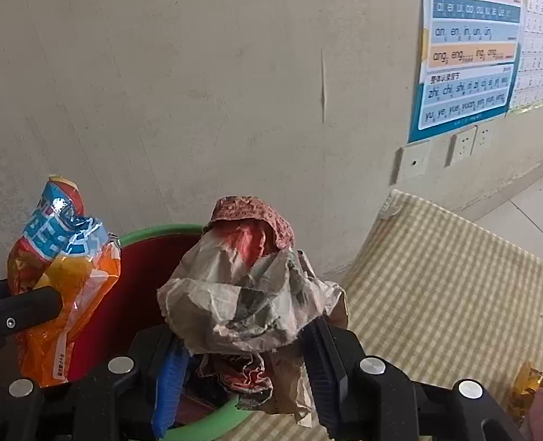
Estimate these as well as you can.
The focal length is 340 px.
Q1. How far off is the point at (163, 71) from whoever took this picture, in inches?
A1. roughly 13.8 inches

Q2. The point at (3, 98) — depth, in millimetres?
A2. roughly 275 millimetres

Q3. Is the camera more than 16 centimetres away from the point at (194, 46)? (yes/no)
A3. yes

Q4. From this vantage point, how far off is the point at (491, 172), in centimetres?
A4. roughly 85.6 centimetres

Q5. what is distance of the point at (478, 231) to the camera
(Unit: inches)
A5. roughly 14.5 inches

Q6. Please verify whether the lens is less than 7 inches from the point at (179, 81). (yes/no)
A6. no

